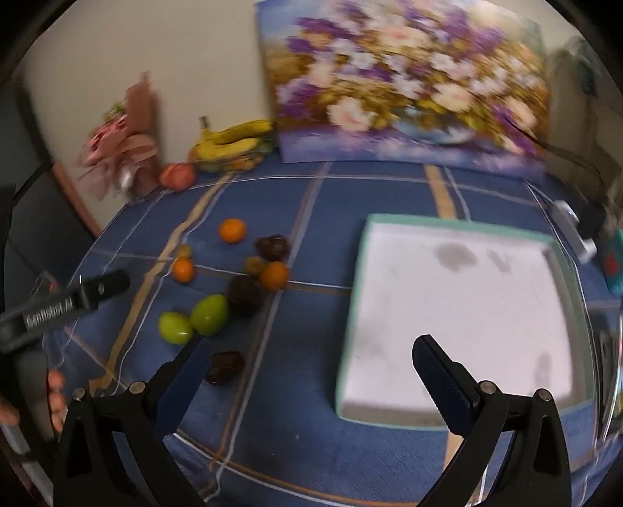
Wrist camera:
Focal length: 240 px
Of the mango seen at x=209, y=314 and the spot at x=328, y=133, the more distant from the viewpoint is the spot at x=328, y=133.
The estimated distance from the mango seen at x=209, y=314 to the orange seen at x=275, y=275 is 3.3 inches.
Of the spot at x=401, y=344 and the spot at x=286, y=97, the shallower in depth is the spot at x=401, y=344.
